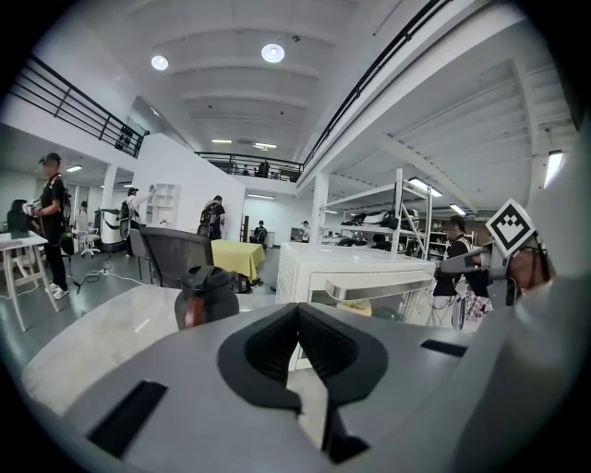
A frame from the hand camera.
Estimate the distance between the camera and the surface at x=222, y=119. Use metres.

4.5 m.

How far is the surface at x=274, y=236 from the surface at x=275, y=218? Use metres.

0.7 m.

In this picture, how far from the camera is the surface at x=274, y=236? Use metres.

5.4 m.

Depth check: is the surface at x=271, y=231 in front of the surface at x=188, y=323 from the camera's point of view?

No.

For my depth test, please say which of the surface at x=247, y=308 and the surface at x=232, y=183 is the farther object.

The surface at x=232, y=183.

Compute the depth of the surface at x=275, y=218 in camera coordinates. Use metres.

5.4 m.

